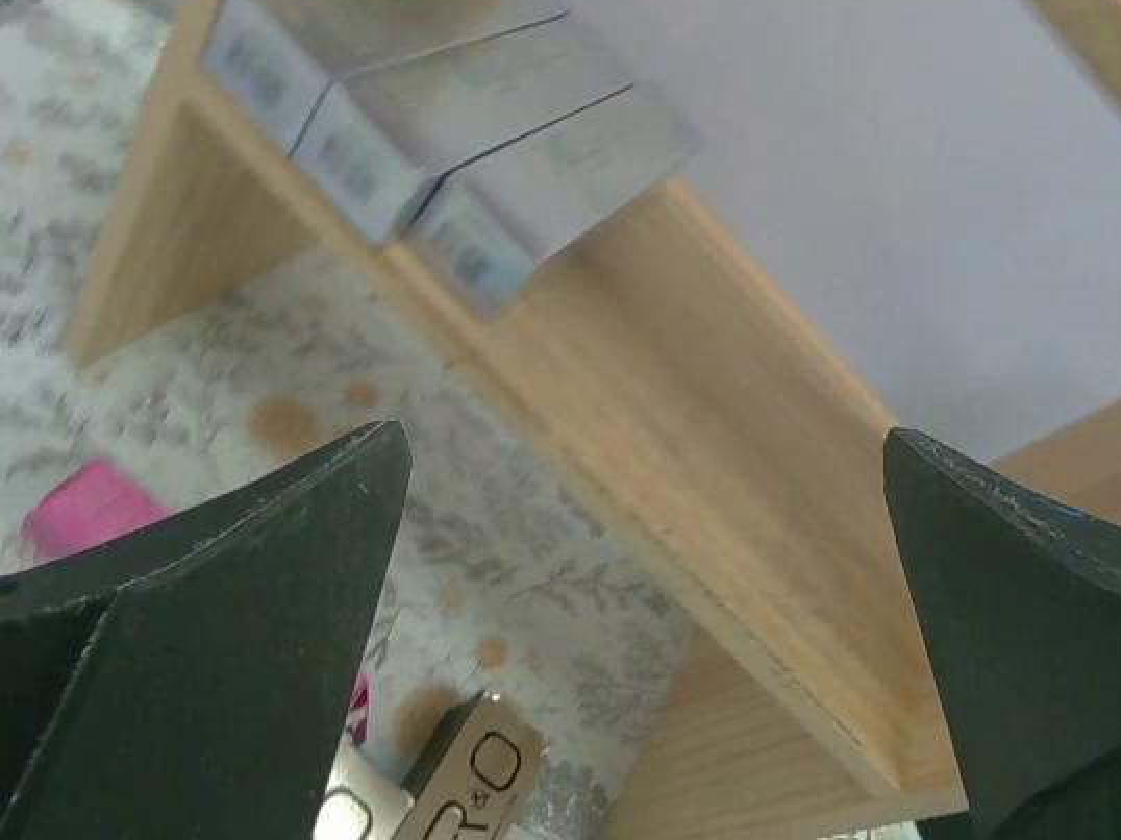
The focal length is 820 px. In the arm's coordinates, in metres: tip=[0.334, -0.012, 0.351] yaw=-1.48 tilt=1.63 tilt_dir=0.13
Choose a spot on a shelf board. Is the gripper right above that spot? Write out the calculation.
Shelf board: at (688, 403)
Spot straight below the gripper: (149, 819)
Error right in the image ≈ 0.107 m
Error up in the image ≈ 0.136 m
Image right, in the arm's axes = (cos(yaw), sin(yaw)) = (cos(-1.48), sin(-1.48)) = (0.091, -0.996)
Image up, in the arm's axes = (-sin(yaw), cos(yaw)) = (0.996, 0.091)
Move = error right × image right + error up × image up = 0.107 × (0.091, -0.996) + 0.136 × (0.996, 0.091) = (0.145, -0.094) m
Goal = tip + move = (0.334, -0.012) + (0.145, -0.094) = (0.479, -0.106) m
Distance to move = √(0.145² + (-0.094)²) = 0.173 m
Lined up (within 0.02 m)? 0.173 ≥ 0.02, so no
